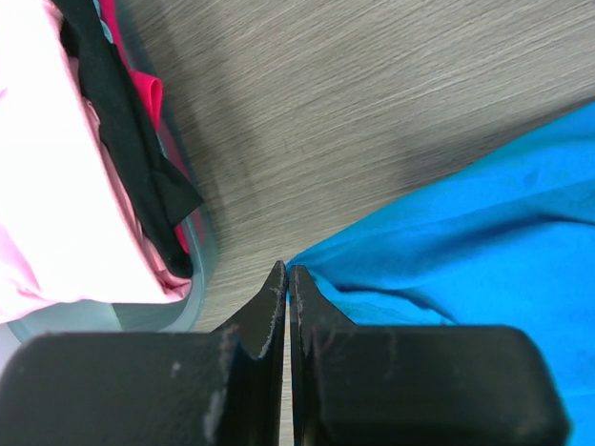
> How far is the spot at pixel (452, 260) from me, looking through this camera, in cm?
Approx. 26.8cm.
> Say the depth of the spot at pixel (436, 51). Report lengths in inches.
Approx. 10.4in.
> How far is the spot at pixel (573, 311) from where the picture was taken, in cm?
Approx. 26.1cm.
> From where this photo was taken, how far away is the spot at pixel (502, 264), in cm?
Approx. 26.2cm.
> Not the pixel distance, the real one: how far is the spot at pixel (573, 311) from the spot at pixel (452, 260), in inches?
Approx. 3.6in.
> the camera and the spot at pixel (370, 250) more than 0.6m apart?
No.
